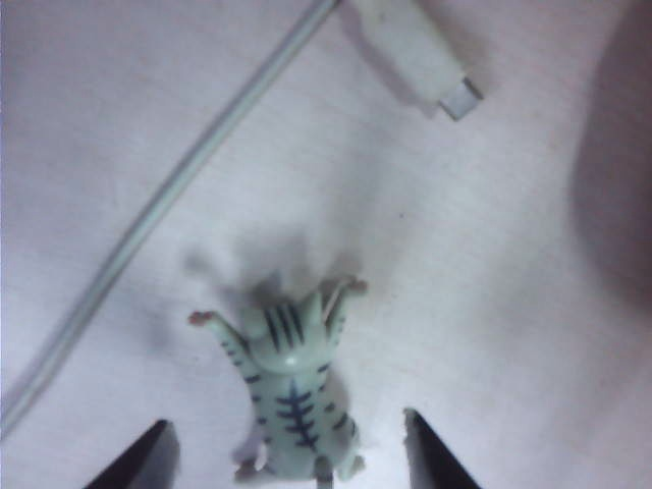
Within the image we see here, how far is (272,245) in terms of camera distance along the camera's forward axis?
0.386 ft

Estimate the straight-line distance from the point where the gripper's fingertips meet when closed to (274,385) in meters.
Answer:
0.02

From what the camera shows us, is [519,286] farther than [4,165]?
Yes

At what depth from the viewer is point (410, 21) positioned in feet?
0.34

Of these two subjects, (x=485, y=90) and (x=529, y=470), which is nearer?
(x=485, y=90)

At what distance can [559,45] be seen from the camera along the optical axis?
0.12 metres

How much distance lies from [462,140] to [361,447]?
3.54 inches

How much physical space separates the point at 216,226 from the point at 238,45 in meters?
0.04

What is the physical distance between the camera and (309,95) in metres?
0.11

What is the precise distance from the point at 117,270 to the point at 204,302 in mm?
22

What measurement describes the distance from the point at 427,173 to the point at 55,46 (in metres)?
0.09

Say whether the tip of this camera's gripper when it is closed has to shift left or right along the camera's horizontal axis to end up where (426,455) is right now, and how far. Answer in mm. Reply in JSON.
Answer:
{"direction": "right", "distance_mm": 26}

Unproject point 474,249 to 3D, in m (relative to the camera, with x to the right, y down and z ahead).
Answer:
(0.037, 0.001, 0.124)

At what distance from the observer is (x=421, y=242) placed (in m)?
0.12

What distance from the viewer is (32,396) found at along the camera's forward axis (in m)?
0.12

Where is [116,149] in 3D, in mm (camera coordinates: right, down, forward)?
(-51, -23, 109)

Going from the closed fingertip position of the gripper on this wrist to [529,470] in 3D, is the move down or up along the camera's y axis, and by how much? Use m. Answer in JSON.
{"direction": "down", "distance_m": 0.031}

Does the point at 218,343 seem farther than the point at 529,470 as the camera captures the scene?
No

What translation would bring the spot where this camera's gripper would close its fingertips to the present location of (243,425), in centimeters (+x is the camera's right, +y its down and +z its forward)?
(-1.6, 1.1, 3.3)

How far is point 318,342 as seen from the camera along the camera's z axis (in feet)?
0.36

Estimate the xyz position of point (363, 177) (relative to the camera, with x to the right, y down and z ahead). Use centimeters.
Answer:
(0.7, -1.7, 11.7)

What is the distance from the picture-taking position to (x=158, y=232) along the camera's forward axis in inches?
4.48

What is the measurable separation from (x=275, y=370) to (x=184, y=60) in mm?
74

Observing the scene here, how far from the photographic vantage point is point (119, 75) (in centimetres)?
10.6
